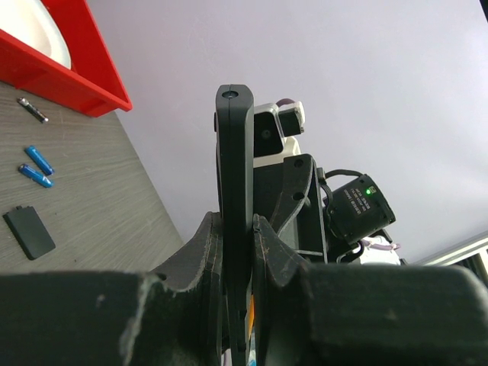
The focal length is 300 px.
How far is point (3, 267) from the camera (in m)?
0.28
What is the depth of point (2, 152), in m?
0.34
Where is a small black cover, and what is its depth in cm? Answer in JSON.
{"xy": [23, 220], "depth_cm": 32.2}
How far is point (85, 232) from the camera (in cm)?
41.7
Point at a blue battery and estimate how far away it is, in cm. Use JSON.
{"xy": [31, 150], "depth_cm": 37.9}
